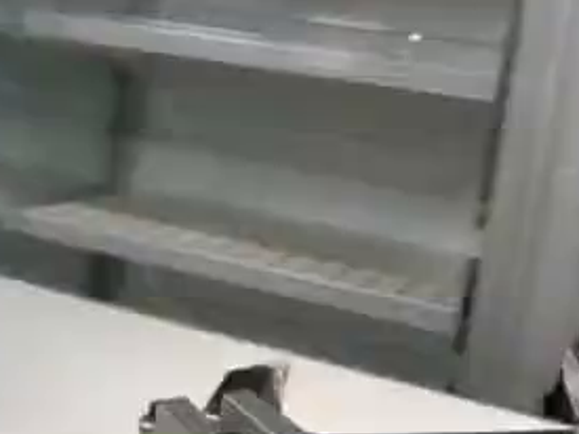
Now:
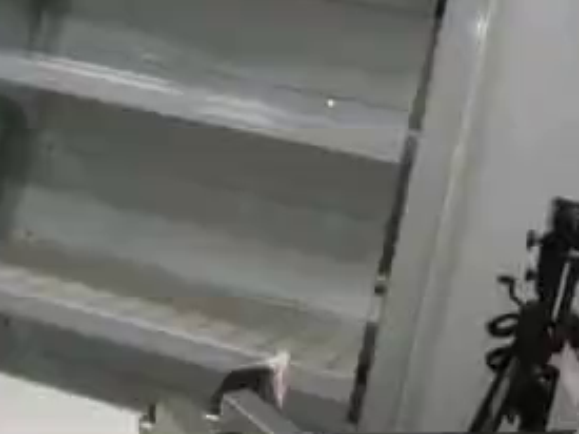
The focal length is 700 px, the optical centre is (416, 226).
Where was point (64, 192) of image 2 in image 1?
[177, 146]
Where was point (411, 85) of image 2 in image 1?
[502, 20]
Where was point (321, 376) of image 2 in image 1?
[426, 309]
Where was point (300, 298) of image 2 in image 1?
[401, 235]
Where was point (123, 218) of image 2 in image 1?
[232, 167]
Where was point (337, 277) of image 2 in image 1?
[437, 214]
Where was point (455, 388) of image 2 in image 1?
[556, 319]
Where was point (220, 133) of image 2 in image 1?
[316, 81]
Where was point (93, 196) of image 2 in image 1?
[204, 149]
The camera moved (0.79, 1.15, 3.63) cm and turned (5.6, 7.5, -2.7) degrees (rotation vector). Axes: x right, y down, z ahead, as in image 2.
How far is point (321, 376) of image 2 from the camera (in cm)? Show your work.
Match in image 1: (426, 309)
Lens distortion: small
Without the rotation = (426, 309) rotated by (-5.6, -7.5, 2.7) degrees = (328, 379)
Disparity in x = 328 - 321 = 7 px, too small to triangulate
Depth by eye: about 101.1 cm
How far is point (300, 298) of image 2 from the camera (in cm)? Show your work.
Match in image 1: (401, 235)
Lens distortion: small
Without the rotation = (401, 235) rotated by (-5.6, -7.5, 2.7) degrees = (306, 301)
Disparity in x = 306 - 300 = 6 px, too small to triangulate
Depth by eye: about 140.8 cm
